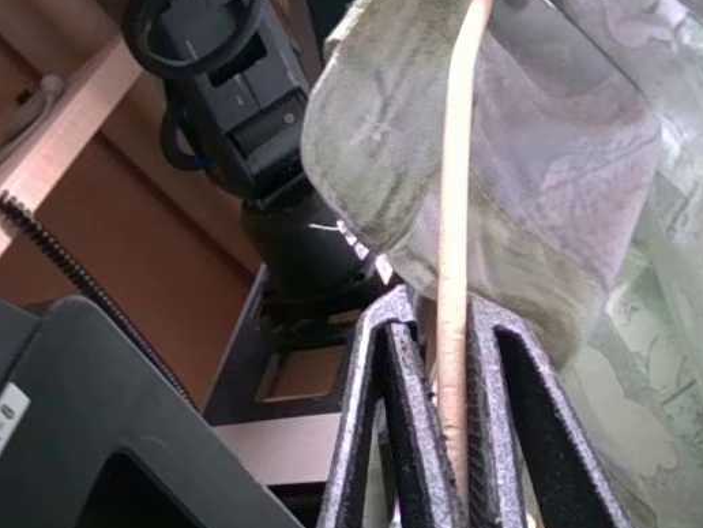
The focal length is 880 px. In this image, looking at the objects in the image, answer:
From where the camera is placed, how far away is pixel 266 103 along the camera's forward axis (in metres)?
0.549

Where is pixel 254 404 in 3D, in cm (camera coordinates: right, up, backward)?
(-6.7, -9.8, -60.0)

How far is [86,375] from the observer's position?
1.080ft

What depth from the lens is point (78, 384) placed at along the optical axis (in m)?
0.324

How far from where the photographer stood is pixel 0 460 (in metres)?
0.288

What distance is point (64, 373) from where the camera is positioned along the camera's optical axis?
0.320 meters

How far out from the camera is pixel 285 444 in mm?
541

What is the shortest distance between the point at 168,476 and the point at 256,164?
0.260 m

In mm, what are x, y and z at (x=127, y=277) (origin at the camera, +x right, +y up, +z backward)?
(-414, -28, -1632)

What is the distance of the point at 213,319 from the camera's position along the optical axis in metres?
1.778

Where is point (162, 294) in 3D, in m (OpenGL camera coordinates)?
(-0.361, -0.061, -1.689)

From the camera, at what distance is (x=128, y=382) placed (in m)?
0.348

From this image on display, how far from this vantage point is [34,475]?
11.77 inches
